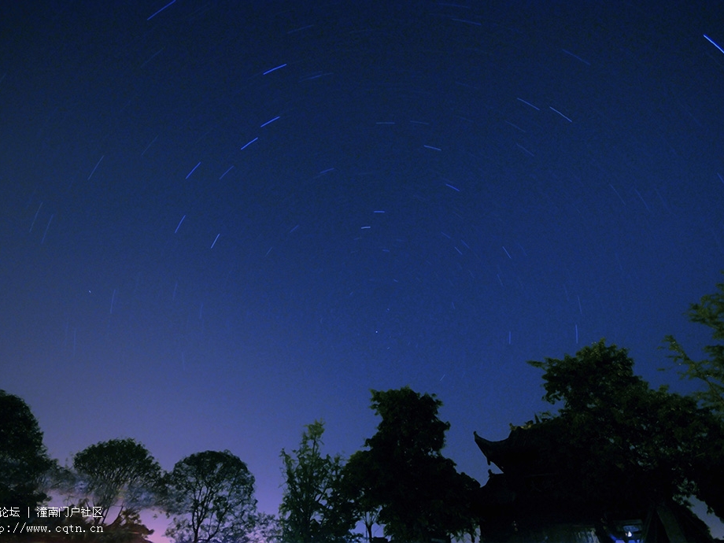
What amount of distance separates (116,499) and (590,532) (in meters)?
41.0

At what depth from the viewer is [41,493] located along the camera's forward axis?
32377 millimetres

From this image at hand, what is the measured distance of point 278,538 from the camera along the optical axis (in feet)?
97.7

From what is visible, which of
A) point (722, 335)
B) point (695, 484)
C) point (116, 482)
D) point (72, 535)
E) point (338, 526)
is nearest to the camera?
point (722, 335)

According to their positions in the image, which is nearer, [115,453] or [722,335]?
[722,335]

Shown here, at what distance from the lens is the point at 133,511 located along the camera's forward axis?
126 ft

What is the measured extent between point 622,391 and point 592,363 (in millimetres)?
2314

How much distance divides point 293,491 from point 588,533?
756 inches

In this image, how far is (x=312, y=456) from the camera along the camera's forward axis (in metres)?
29.8

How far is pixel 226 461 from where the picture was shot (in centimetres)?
4370

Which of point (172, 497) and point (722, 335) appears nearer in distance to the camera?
point (722, 335)

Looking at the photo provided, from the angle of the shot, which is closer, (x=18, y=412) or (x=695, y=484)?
(x=695, y=484)

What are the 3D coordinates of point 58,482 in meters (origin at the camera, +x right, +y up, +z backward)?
(-29.11, -20.28, -36.82)

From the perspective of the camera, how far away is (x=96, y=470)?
39160 mm

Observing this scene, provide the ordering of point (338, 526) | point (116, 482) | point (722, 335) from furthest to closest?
1. point (116, 482)
2. point (338, 526)
3. point (722, 335)

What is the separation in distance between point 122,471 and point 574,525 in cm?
4123

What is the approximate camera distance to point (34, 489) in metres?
31.7

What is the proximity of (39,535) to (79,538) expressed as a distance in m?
3.01

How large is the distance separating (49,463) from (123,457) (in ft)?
27.0

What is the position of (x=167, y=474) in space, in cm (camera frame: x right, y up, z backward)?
(-2166, -2261, -4296)

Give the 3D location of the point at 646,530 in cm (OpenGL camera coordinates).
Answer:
(1476, -1351, -2082)

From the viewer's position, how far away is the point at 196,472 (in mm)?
42929

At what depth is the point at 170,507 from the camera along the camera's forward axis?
41397mm
